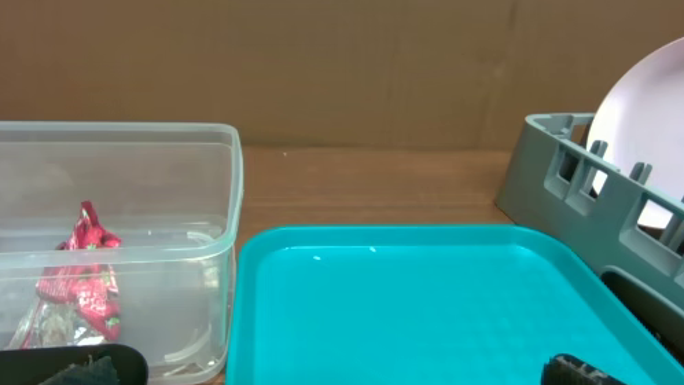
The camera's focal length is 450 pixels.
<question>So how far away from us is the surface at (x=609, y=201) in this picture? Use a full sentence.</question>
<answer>The surface at (x=609, y=201) is at a depth of 15.1 inches.</answer>
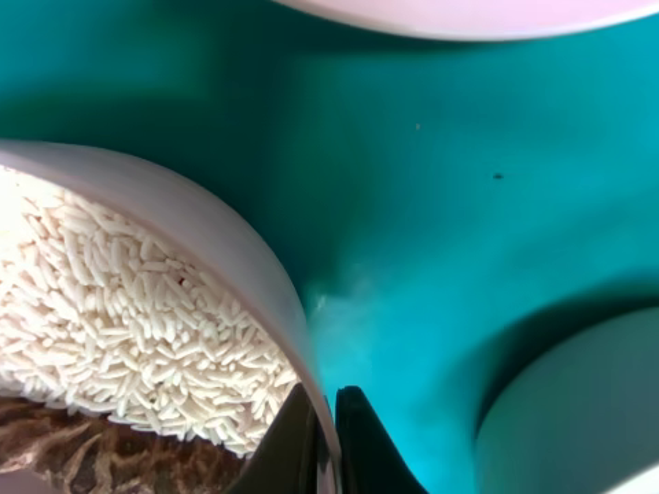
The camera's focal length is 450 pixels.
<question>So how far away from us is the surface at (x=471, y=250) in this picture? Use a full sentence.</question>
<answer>The surface at (x=471, y=250) is at a depth of 4.3 inches.</answer>
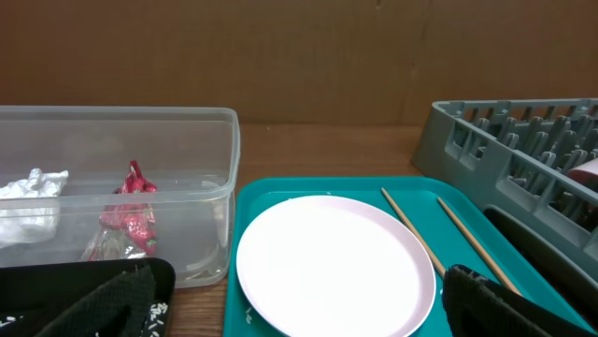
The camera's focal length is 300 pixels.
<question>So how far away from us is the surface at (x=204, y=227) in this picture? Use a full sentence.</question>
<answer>The surface at (x=204, y=227) is at a depth of 9.7 inches.</answer>
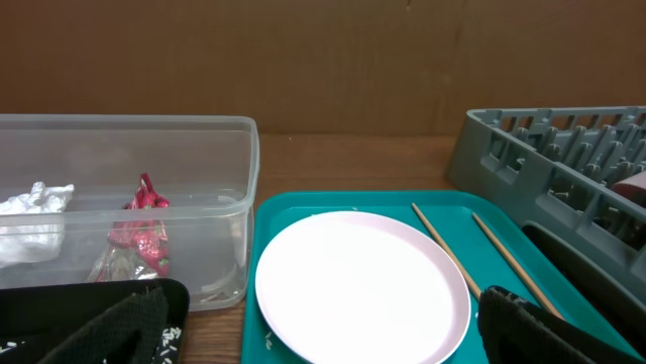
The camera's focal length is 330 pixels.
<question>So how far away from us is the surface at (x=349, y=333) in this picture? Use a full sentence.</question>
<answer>The surface at (x=349, y=333) is at a depth of 10.3 inches.</answer>
